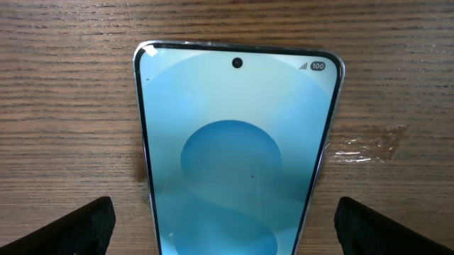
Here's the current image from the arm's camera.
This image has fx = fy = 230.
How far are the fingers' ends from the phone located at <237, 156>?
2.3 centimeters
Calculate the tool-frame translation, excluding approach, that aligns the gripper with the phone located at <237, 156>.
right: 0.5 centimeters and up: 2.2 centimeters
